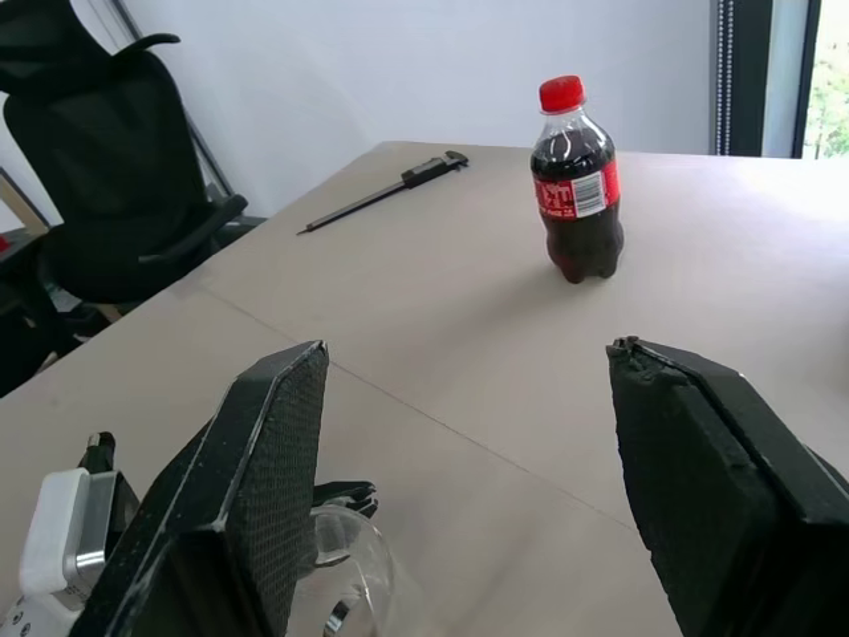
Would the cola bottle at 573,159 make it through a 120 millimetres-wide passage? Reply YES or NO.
YES
